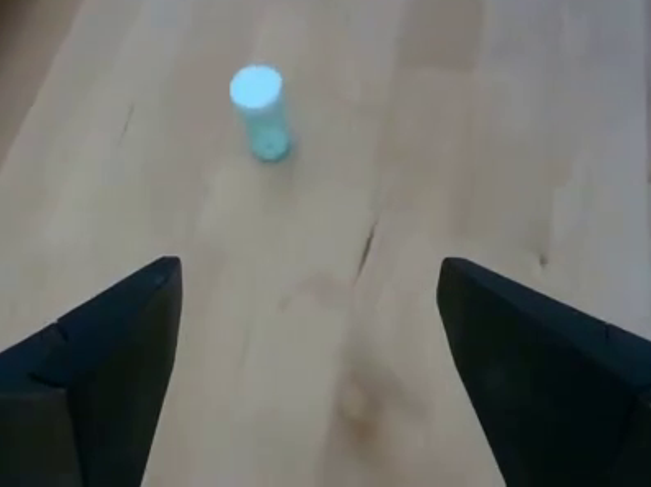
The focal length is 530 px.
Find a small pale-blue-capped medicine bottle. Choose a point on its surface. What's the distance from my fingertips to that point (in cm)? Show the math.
Where the fingertips would meet: pixel (310, 289), depth ≈ 11.0 cm
Small pale-blue-capped medicine bottle: pixel (258, 99), depth ≈ 26.5 cm
Ahead = object depth − fingertip depth = 26.5 − 11.0 = 15.5 cm
Right of the fingertips ≈ -1.1 cm
Down from the fingertips ≈ -6.8 cm
Distance = √(ahead² + right² + down²) = √(15.5² + (-1.1)² + (-6.8)²) = 17.0 cm
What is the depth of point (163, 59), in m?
0.363
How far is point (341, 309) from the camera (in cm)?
27.6
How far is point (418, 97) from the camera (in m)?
0.321
